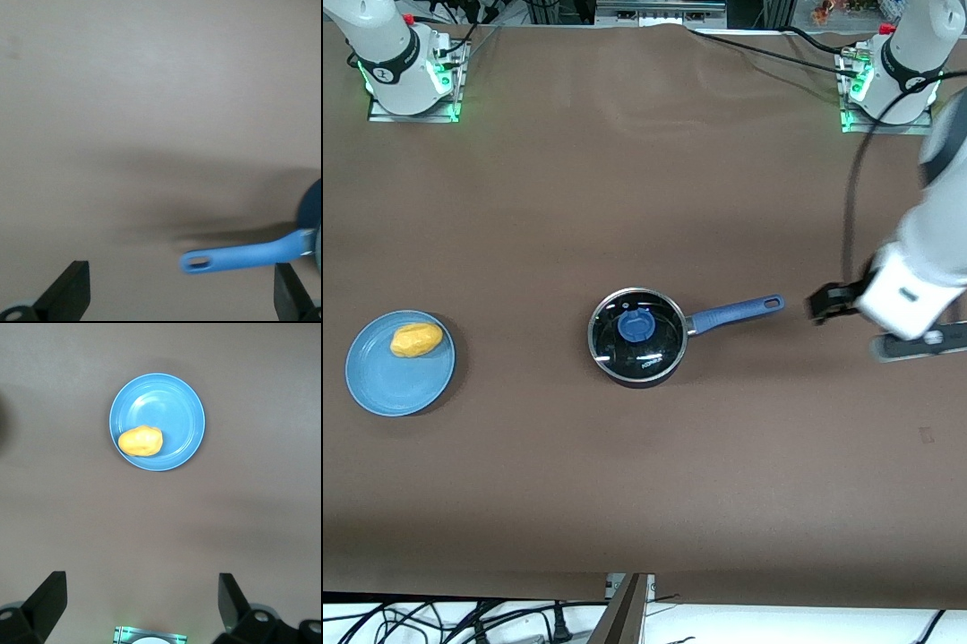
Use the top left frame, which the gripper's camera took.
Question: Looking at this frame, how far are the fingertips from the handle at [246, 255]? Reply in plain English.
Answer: The handle at [246, 255] is 23.1 centimetres away.

